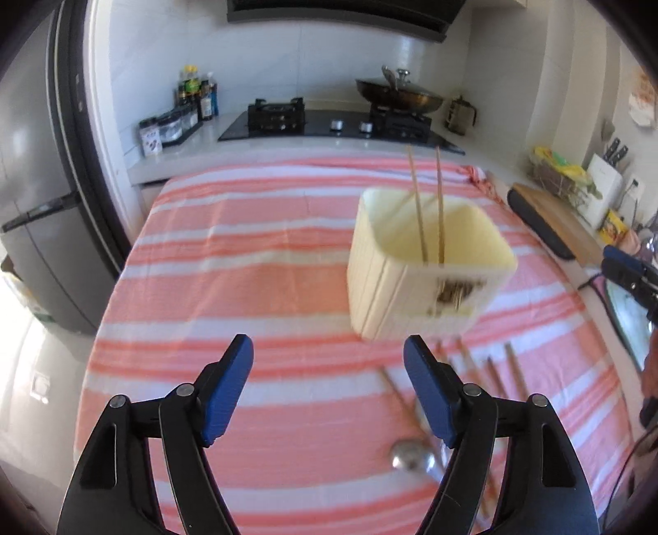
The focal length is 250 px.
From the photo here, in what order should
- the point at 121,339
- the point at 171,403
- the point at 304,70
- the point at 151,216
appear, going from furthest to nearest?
1. the point at 304,70
2. the point at 151,216
3. the point at 121,339
4. the point at 171,403

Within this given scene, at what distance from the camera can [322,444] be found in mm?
195

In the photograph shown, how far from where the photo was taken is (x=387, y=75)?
0.46m

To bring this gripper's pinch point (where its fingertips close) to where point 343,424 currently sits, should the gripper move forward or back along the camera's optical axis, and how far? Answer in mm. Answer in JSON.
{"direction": "forward", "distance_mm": 80}

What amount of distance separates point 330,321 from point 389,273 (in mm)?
118

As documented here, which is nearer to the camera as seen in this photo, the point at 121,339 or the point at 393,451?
the point at 393,451

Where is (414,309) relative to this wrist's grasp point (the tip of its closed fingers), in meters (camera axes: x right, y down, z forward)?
(0.083, 0.001, 0.099)

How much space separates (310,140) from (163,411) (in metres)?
0.64

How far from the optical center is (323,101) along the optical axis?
918mm

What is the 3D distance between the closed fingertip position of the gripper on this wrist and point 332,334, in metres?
0.15

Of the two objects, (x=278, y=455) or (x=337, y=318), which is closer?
(x=278, y=455)

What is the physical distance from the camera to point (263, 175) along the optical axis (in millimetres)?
513

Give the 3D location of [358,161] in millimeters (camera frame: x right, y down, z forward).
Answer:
(73, -259, 549)

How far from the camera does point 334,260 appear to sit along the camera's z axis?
35.9 cm

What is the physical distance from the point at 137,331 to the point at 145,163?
19.54 inches

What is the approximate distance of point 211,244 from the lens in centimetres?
36.7

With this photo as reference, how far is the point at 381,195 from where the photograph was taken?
0.28 metres

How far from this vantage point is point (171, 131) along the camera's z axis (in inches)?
21.37

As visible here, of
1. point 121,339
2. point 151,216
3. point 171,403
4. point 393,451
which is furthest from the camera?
point 151,216

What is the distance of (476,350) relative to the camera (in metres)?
0.27

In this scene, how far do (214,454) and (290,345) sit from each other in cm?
14.4

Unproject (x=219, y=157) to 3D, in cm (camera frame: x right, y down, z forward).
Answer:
(-24.9, -26.6, 51.0)

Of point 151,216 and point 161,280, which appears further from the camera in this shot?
point 151,216

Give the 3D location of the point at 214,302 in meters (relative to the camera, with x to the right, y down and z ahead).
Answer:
(-0.138, 0.037, 0.291)

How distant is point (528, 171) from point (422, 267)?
927mm

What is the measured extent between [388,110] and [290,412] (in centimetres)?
85.6

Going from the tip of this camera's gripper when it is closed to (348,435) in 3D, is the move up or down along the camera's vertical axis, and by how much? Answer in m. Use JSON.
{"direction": "down", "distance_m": 0.118}
